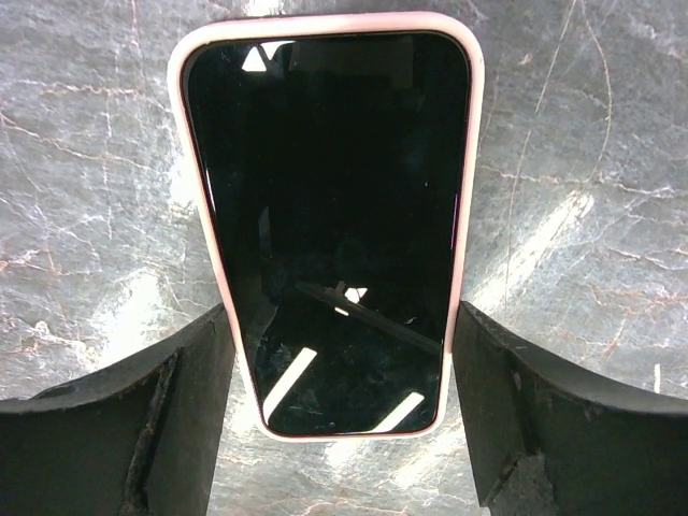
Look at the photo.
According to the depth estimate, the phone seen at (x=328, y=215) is 5 inches from the camera.
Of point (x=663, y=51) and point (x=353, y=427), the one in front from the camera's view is point (x=663, y=51).
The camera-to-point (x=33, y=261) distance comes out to 5 inches.
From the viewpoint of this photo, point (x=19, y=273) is 5 inches away.
